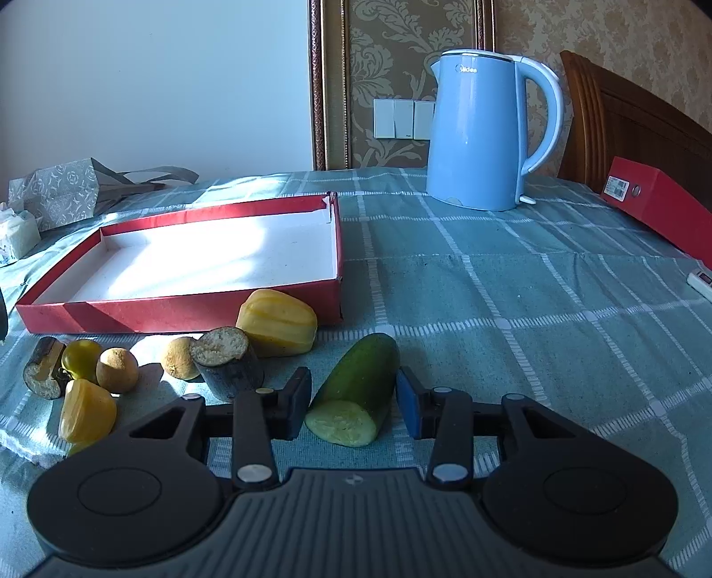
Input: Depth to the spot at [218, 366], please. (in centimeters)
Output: Close to 15.7 centimeters.
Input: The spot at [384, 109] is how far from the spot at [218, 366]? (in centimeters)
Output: Roughly 65.7 centimeters in a straight line.
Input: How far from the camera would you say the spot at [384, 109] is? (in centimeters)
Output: It's roughly 63.0 centimeters from the lens.
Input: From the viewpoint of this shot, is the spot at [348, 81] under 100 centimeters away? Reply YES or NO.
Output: YES
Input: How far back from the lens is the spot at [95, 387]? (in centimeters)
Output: 14.4 centimeters or so.
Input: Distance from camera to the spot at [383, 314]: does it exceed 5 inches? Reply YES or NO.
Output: YES
